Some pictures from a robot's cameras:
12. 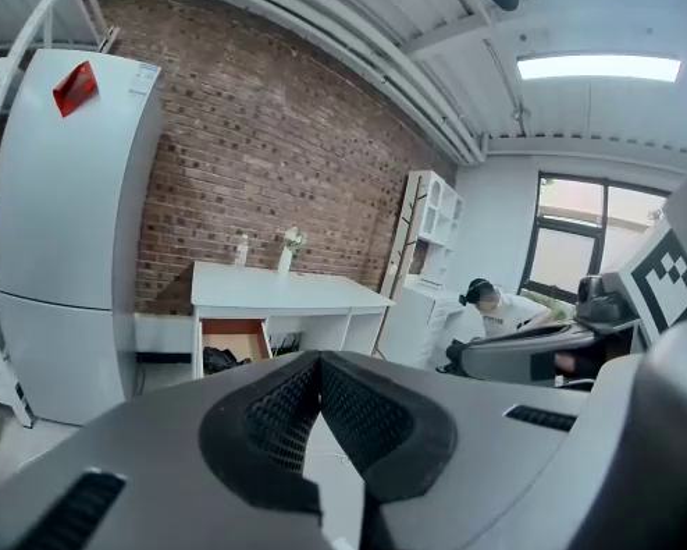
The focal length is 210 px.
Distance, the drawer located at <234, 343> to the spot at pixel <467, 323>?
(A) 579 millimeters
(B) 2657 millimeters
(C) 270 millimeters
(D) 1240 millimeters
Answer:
(B) 2657 millimeters
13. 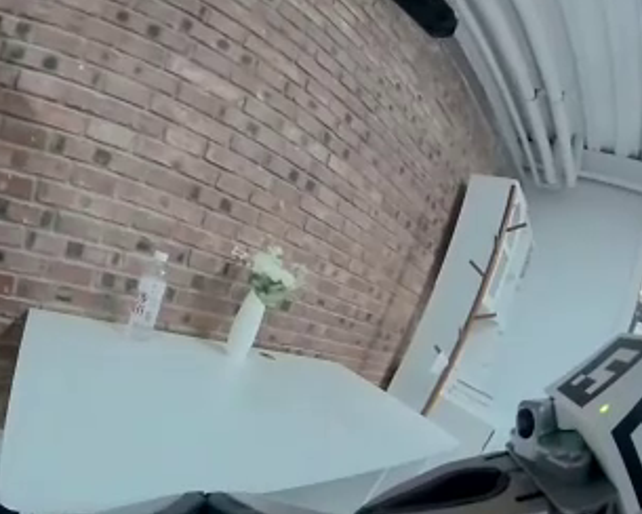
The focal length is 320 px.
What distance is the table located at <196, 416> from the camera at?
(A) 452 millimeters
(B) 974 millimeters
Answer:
(A) 452 millimeters
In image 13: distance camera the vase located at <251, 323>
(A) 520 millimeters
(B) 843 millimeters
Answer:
(B) 843 millimeters
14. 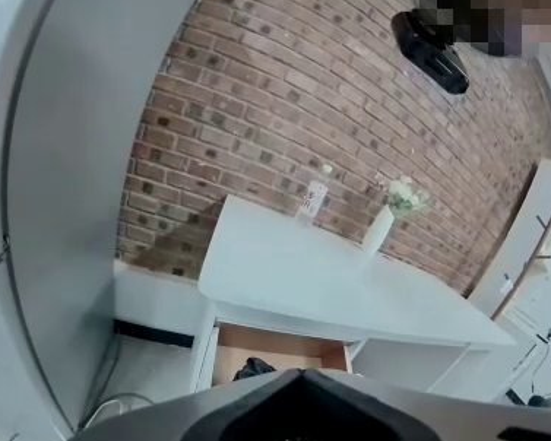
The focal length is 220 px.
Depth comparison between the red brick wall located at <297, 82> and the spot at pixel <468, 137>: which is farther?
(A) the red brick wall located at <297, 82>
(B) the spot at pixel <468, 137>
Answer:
(B) the spot at pixel <468, 137>
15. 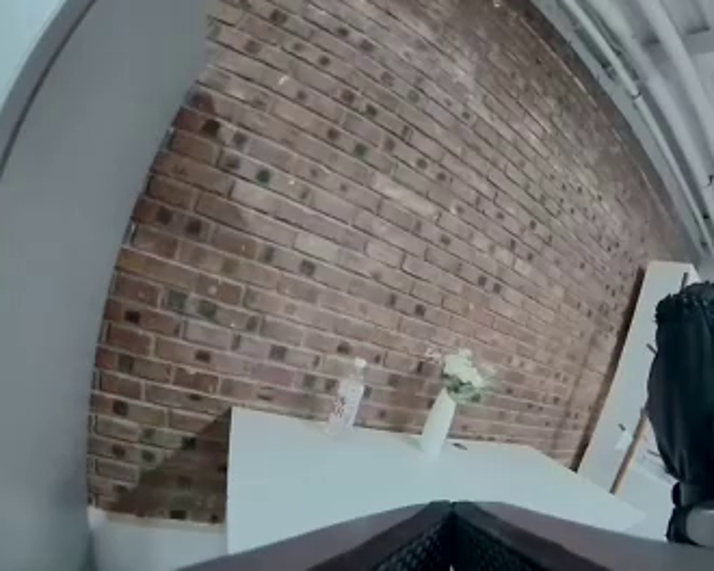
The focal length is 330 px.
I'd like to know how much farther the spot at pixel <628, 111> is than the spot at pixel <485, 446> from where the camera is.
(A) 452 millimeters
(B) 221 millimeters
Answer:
(B) 221 millimeters
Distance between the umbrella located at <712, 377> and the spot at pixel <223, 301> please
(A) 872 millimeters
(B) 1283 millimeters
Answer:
(A) 872 millimeters
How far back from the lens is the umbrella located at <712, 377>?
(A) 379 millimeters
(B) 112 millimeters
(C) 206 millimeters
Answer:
(B) 112 millimeters
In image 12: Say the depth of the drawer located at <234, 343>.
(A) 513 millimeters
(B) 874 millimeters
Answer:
(B) 874 millimeters
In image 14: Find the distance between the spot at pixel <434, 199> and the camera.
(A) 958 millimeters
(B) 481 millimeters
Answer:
(A) 958 millimeters
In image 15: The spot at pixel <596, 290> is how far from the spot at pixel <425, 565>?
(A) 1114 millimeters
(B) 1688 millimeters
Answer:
(B) 1688 millimeters
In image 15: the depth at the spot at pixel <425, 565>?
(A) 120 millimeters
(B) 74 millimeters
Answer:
(B) 74 millimeters
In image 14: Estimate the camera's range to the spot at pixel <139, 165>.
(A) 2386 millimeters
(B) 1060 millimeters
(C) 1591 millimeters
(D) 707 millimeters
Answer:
(D) 707 millimeters
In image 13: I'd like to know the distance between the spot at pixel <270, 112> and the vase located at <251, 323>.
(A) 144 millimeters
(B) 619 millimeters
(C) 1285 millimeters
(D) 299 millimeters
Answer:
(B) 619 millimeters
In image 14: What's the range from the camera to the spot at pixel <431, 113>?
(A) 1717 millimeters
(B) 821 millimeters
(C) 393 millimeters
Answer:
(B) 821 millimeters
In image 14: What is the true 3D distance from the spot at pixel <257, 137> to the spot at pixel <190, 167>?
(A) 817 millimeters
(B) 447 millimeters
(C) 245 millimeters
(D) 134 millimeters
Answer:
(C) 245 millimeters
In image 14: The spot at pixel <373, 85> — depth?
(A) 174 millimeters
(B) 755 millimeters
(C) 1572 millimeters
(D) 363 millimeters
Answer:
(B) 755 millimeters
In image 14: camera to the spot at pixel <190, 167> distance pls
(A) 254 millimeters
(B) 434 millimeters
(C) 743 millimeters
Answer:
(C) 743 millimeters
